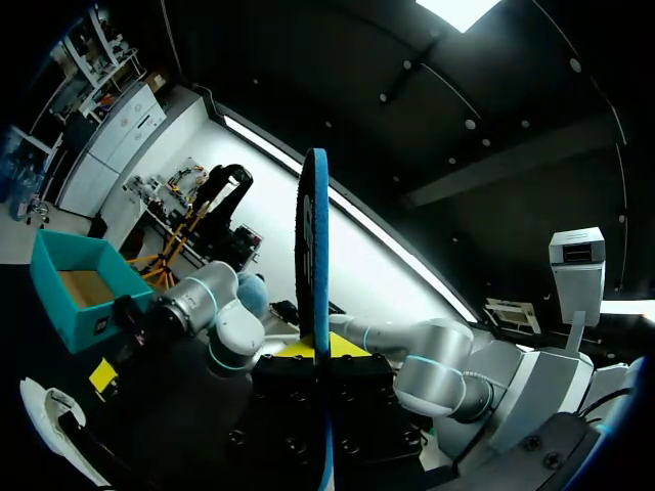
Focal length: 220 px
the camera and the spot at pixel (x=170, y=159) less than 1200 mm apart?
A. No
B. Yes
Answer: A. No
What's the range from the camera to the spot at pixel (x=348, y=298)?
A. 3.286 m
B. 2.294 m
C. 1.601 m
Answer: A. 3.286 m
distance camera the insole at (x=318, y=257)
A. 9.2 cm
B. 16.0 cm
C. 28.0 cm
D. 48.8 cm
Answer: A. 9.2 cm
